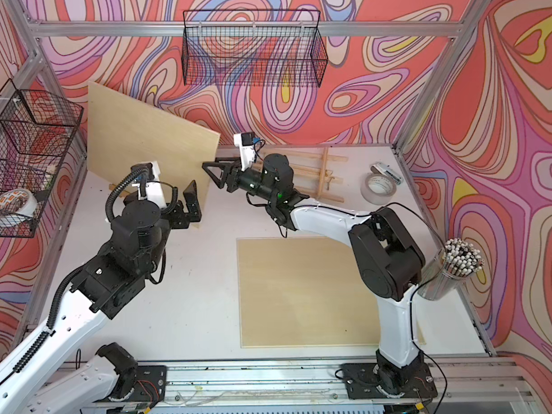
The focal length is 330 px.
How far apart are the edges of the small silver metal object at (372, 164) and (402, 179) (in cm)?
10.3
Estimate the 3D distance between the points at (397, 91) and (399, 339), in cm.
80.4
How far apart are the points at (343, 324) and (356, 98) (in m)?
0.72
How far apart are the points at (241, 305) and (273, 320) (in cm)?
8.9
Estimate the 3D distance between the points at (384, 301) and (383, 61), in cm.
75.4
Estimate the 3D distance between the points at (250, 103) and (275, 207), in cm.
50.9
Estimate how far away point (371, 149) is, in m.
1.25
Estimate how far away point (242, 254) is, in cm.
94.2
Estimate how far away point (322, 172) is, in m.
1.10
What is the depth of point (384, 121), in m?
1.19
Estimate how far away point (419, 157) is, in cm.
114.8
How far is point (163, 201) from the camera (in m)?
0.59
